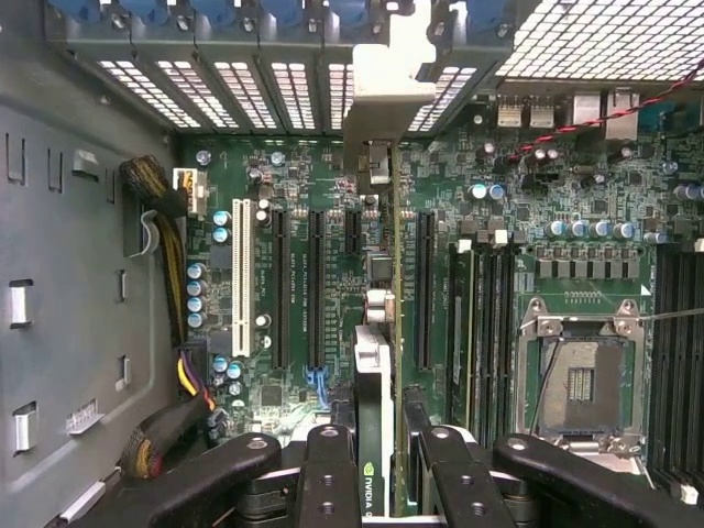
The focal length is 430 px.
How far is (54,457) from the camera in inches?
5.65

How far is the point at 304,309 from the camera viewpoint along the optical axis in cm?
24.7

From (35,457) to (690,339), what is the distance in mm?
323

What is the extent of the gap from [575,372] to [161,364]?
0.771ft

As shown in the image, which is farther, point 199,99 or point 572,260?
point 572,260

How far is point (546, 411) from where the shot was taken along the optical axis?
0.253 meters

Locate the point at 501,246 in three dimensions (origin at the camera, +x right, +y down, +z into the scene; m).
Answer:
(0.082, -0.012, 0.237)

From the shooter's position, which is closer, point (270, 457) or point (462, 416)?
point (270, 457)

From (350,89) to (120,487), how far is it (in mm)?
186

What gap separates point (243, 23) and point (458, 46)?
69 millimetres

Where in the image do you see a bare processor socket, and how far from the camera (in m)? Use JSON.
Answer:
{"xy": [578, 385], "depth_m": 0.254}

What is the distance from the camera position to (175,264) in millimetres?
230

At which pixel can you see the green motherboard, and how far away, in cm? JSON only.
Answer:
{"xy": [516, 220], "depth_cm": 24.9}

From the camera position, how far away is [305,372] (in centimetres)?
24.8

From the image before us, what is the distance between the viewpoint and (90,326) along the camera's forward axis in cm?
16.6

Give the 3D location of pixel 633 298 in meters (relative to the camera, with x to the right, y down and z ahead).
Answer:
(0.167, 0.017, 0.254)

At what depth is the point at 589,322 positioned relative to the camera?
0.252m

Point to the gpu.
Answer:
(375, 364)

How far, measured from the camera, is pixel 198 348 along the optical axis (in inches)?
9.17

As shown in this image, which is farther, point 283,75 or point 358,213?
point 358,213
